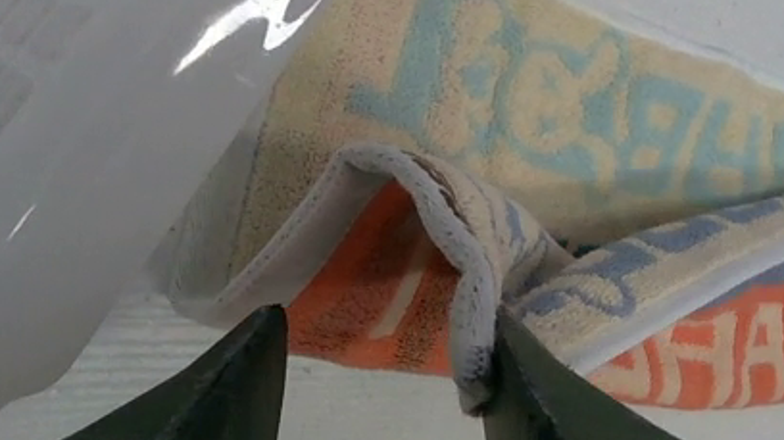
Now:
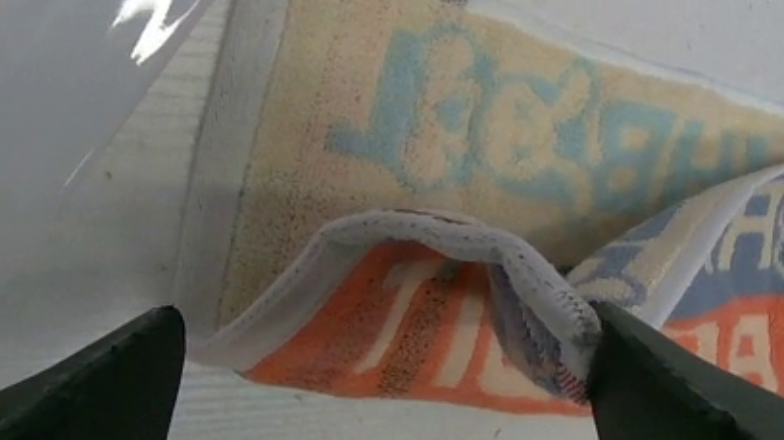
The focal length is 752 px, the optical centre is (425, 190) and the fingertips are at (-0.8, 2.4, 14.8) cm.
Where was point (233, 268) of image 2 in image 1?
[244, 231]
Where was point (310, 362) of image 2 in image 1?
[323, 322]
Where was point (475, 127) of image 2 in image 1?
[500, 95]
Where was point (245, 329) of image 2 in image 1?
[240, 291]
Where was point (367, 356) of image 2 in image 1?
[382, 320]
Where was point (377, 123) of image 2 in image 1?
[400, 86]
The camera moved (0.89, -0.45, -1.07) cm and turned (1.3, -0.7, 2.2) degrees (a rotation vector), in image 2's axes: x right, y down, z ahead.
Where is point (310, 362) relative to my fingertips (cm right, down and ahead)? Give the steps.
In image 1: (323, 322)
Lens distortion: small
Corrected for the turn = (323, 322) rotated by (-1.3, 0.7, -2.2) degrees = (337, 343)
Disparity in x = 337 − 310 = 27 px
Pixels from centre = 337 − 425 = -88 px
Depth = (focal length × move right − pixels from centre × move ahead) ÷ disparity = (752 × 0.89 − (-88) × (-1.07)) ÷ 27 = (669.28 − 94.16) ÷ 27 = 575.12 ÷ 27 = 21.3 cm
Right of the camera = (x − centre x) × depth ÷ focal length = (310 − 425) × 21.3 ÷ 752 = -3.3 cm
Down from the camera = (y − centre y) × depth ÷ focal length = (362 − 190) × 21.3 ÷ 752 = 4.9 cm
From the fingertips = (right, down, depth) − fingertips = (-3.3, 4.9, 21.3) − (-0.8, 2.4, 14.8) = (-2.5, 2.5, 6.5) cm
Between the fingers? no
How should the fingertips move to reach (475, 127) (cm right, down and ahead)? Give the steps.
In image 1: (500, 95)
Lens distortion: small
Corrected for the turn = (500, 95) rotated by (-1.3, 0.7, -2.2) degrees = (506, 109)
Disparity in x = 506 − 475 = 31 px
Pixels from centre = 506 − 425 = 81 px
Depth = (focal length × move right − pixels from centre × move ahead) ÷ disparity = (752 × 0.89 − 81 × (-1.07)) ÷ 31 = (669.28 − (-86.67)) ÷ 31 = 755.95 ÷ 31 = 24.4 cm
Right of the camera = (x − centre x) × depth ÷ focal length = (475 − 425) × 24.4 ÷ 752 = 1.6 cm
Down from the camera = (y − centre y) × depth ÷ focal length = (127 − 190) × 24.4 ÷ 752 = -2.0 cm
From the fingertips = (right, down, depth) − fingertips = (1.6, -2.0, 24.4) − (-0.8, 2.4, 14.8) = (2.4, -4.4, 9.6) cm
Between the fingers? no
